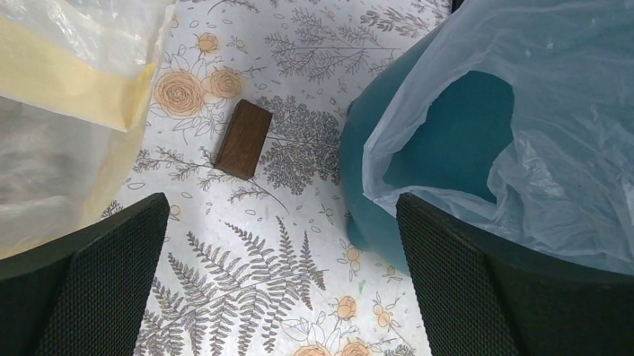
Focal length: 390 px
would 9.7 centimetres of forward travel leave the gripper short of the bag at column 39, row 5
A. Yes
B. No
B
Relative to the hand, does the bag at column 39, row 5 fall on the left or right?
A. left
B. right
A
